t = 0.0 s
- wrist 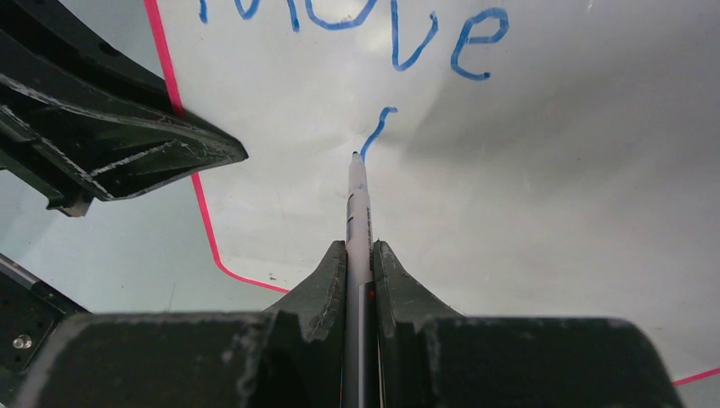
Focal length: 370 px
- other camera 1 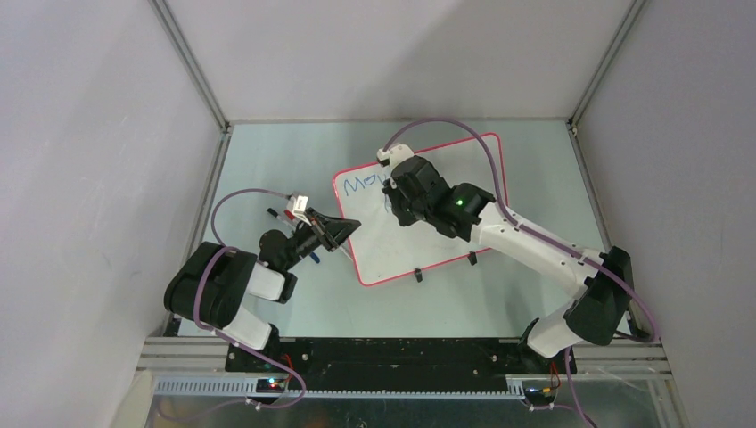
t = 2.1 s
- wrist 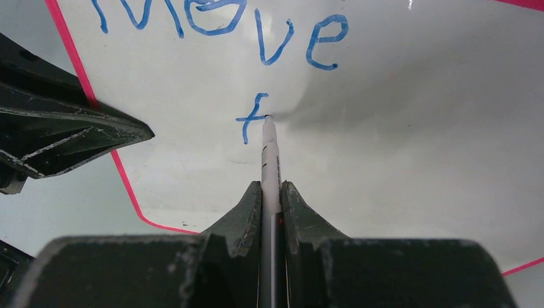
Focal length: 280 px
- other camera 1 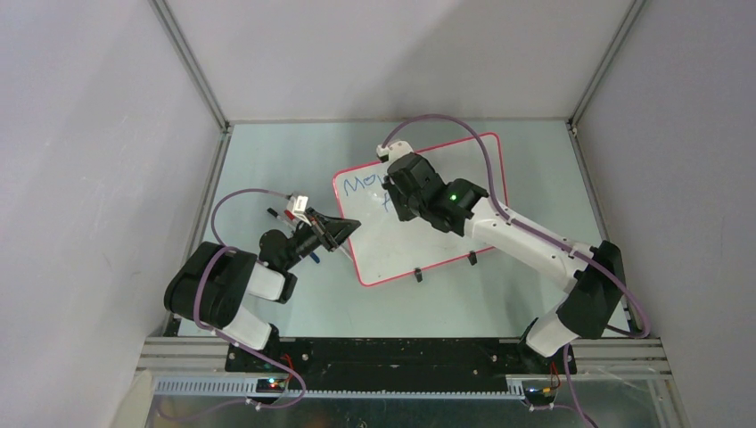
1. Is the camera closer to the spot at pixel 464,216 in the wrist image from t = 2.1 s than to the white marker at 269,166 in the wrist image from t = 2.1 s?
no
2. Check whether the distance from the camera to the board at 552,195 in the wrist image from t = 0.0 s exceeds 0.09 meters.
yes
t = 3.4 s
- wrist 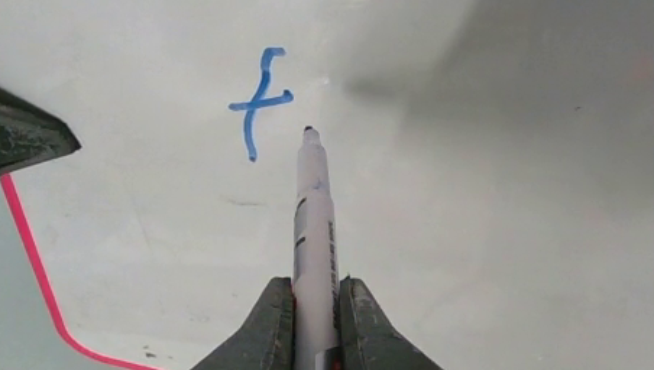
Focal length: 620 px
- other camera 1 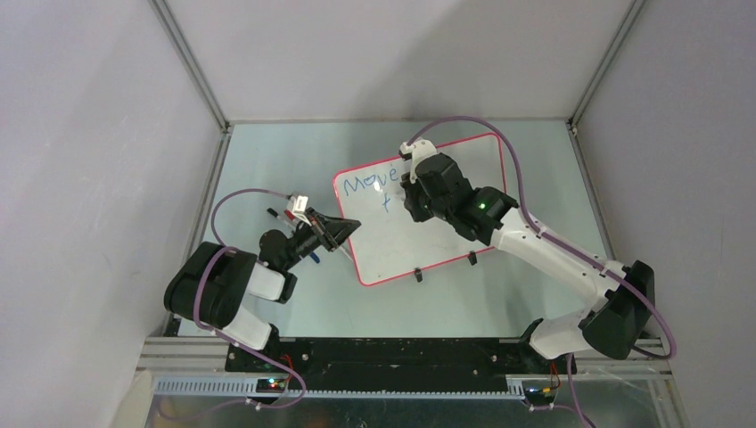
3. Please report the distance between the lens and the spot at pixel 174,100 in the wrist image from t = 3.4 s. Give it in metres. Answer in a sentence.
The spot at pixel 174,100 in the wrist image from t = 3.4 s sits about 0.219 meters away.
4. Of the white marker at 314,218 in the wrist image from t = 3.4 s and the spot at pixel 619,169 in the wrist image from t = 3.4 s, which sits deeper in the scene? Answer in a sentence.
The spot at pixel 619,169 in the wrist image from t = 3.4 s sits farther back.
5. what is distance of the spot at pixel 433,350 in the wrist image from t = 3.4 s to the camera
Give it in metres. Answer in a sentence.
It's about 0.285 meters away.
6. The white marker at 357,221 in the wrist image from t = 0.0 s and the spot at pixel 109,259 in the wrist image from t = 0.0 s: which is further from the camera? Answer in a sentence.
The spot at pixel 109,259 in the wrist image from t = 0.0 s is farther.
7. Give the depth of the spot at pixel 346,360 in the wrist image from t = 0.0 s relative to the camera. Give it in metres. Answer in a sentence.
The depth is 0.091 meters.
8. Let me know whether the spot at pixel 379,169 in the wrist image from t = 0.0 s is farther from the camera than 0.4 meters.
no
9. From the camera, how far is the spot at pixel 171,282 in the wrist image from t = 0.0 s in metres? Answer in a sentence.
The camera is 0.367 meters from the spot at pixel 171,282 in the wrist image from t = 0.0 s.
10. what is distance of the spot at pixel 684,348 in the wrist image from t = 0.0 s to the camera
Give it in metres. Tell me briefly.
Somewhere near 0.276 meters.
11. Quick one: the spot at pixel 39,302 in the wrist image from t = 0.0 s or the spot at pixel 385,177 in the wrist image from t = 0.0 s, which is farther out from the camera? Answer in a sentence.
It would be the spot at pixel 39,302 in the wrist image from t = 0.0 s.
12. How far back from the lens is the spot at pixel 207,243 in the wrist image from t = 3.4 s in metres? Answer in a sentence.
I'd estimate 0.268 meters.
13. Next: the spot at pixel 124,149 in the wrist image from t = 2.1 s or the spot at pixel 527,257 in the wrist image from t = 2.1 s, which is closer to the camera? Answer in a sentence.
The spot at pixel 124,149 in the wrist image from t = 2.1 s is in front.
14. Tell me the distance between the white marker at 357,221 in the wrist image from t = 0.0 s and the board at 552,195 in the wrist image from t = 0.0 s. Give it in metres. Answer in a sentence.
It comes to 0.116 meters.
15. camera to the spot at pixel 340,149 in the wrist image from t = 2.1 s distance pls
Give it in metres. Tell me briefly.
Somewhere near 0.197 meters.
